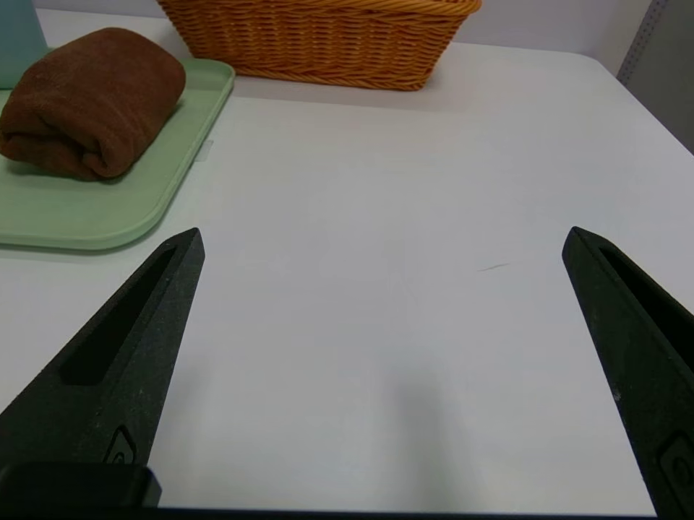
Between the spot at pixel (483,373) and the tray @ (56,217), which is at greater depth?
The tray @ (56,217)
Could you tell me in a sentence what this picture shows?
Two dark gripper fingers reach over a white table that holds a wicker basket and a green tray with a folded brown cloth on it.
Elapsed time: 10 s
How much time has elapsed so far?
10 seconds have elapsed.
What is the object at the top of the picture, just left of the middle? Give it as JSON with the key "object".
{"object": "wicker basket"}
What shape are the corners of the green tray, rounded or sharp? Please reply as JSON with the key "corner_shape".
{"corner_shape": "rounded"}
